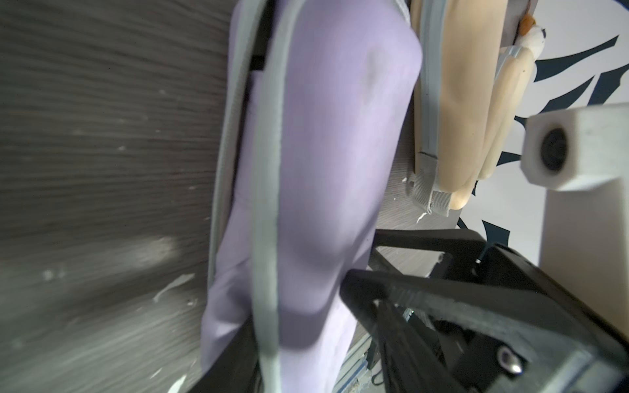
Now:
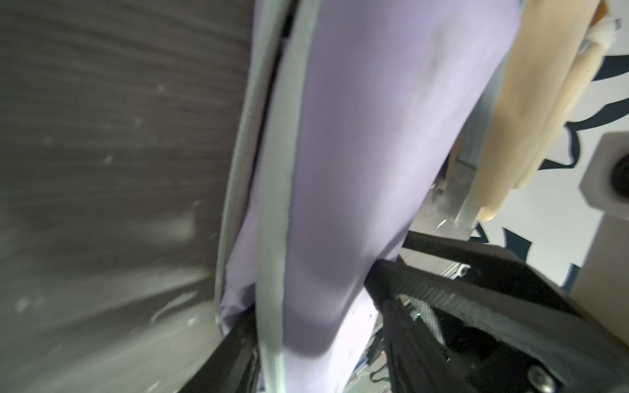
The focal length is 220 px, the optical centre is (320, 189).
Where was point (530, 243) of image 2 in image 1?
[508, 231]
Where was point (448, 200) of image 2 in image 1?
[419, 190]
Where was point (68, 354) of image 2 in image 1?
[83, 329]
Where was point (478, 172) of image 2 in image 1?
[438, 159]
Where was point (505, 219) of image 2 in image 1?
[482, 211]
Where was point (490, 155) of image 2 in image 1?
[445, 144]
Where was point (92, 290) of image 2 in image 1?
[105, 265]
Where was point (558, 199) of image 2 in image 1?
[524, 187]
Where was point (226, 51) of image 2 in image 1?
[211, 63]
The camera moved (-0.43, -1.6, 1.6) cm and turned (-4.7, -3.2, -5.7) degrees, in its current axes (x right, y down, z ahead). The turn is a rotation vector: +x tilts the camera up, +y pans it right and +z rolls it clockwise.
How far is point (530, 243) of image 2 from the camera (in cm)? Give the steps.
In image 1: (508, 231)
Lens distortion: small
Without the rotation = (508, 231) rotated by (4.7, 3.2, 5.7) degrees = (523, 234)
Shift in y = 234 − 243 = -9 px, too small to triangulate
Depth ≈ 50.6 cm
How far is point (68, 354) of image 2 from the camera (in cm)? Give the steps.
In image 1: (83, 329)
Lens distortion: small, but non-square pixels can throw off triangulation
Depth ≈ 6.5 cm
